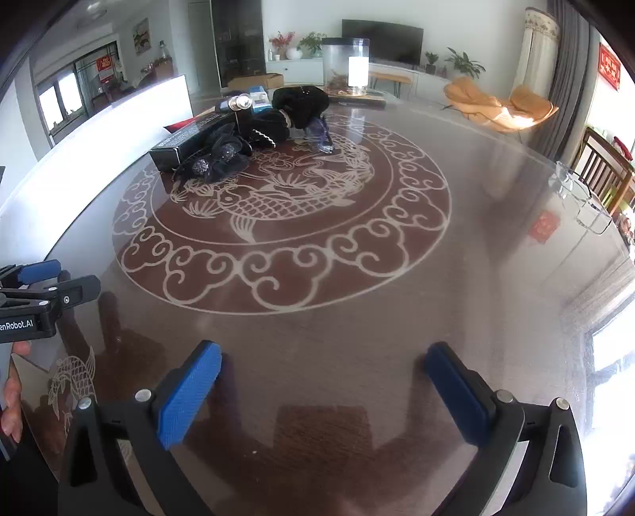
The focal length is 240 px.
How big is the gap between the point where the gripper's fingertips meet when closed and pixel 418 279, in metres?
0.07

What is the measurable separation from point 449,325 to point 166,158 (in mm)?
293

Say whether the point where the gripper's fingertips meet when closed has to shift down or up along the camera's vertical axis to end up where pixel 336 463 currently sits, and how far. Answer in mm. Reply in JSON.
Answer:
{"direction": "down", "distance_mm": 47}

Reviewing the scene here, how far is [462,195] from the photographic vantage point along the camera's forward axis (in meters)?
0.19

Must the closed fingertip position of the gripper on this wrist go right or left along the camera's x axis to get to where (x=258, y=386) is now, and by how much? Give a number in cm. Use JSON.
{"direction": "left", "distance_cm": 3.1}

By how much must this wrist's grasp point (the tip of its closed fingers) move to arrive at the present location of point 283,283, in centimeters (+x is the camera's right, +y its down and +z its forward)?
(-2.3, -3.0, 0.9)

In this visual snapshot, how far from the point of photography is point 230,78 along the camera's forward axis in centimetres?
239.8

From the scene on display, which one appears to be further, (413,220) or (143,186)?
(143,186)

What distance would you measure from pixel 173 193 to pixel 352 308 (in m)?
0.20

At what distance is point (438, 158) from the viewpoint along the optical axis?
0.23 m

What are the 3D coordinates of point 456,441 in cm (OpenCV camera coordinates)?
(6.5, 8.1, 8.4)

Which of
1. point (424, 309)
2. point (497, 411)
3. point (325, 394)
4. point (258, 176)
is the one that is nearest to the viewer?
point (497, 411)

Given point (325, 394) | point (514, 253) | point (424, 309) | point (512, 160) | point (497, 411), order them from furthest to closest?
1. point (512, 160)
2. point (514, 253)
3. point (424, 309)
4. point (325, 394)
5. point (497, 411)

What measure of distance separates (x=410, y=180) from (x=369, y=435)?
0.20 m

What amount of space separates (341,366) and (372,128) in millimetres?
293

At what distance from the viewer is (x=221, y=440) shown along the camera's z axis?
87mm

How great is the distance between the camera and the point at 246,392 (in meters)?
0.10

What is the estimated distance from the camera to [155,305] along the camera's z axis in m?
0.13

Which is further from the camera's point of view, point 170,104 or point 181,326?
point 170,104

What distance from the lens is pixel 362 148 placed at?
23.8 cm

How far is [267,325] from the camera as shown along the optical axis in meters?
0.12

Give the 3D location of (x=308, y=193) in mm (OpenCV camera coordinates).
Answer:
(-10, -63, 187)

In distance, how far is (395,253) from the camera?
15.1cm

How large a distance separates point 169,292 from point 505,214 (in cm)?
28.6

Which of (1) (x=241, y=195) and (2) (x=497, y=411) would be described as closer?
(2) (x=497, y=411)

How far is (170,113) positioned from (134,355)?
38.1 cm

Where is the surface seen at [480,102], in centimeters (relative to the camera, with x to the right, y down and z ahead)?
(108.0, -116.1, 109.2)
